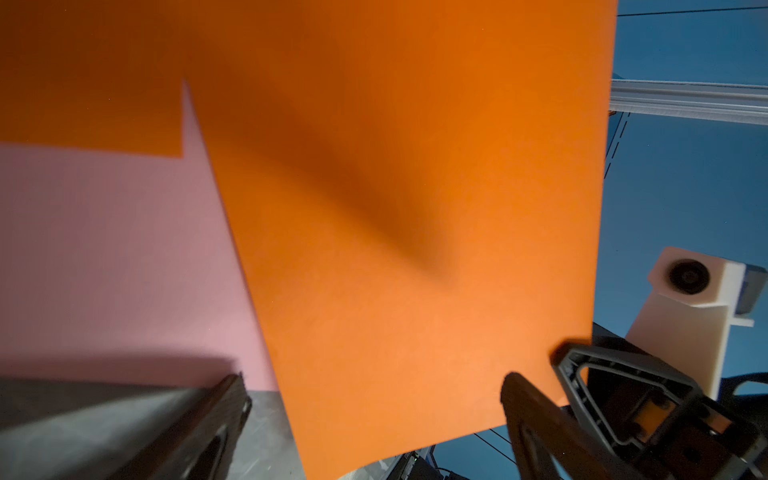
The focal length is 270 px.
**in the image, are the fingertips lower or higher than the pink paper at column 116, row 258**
lower

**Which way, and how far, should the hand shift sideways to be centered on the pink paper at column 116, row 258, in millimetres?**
left by 60 mm

